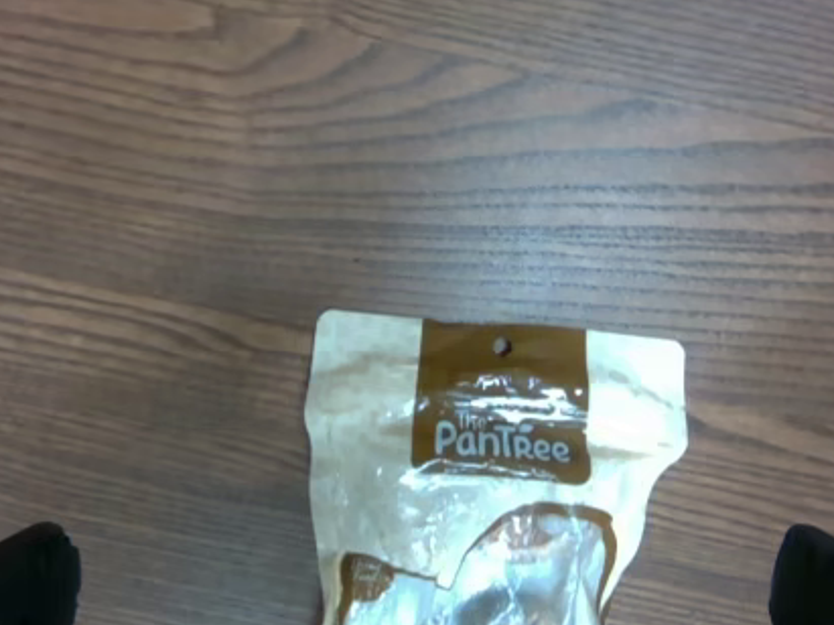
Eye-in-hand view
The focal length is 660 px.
Q1. My fingers vs the tan snack pouch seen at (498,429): how far apart, left to right (m)?
A1. 0.033m to the right

Q2. How far must you still advance to be level with the tan snack pouch (m)?
A2. 0.146m

